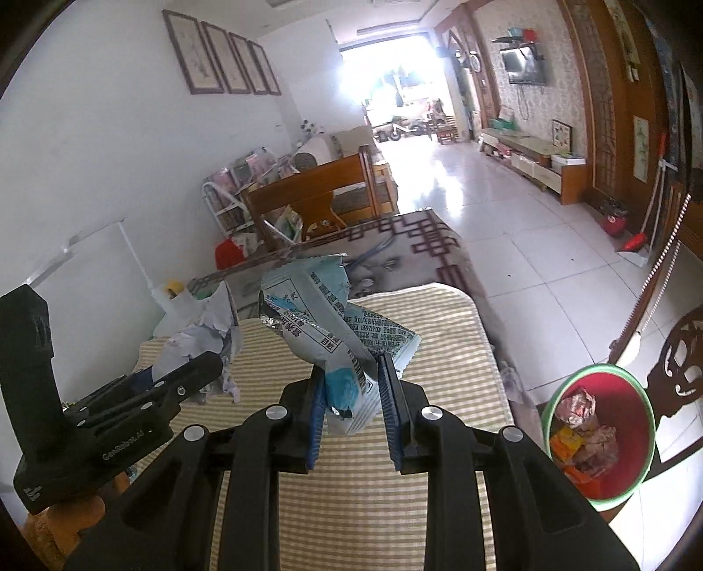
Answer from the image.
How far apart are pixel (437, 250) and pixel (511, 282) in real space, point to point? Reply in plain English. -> Just about 112.1 cm.
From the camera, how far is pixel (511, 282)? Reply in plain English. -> 138.7 cm from the camera.
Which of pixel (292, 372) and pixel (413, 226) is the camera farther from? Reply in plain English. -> Pixel (413, 226) sits farther back.
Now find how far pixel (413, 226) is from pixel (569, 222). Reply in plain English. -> Around 186.8 cm.
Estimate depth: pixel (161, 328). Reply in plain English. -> 64.2 cm from the camera.
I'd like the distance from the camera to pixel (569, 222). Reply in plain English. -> The camera is 157.6 cm from pixel (569, 222).
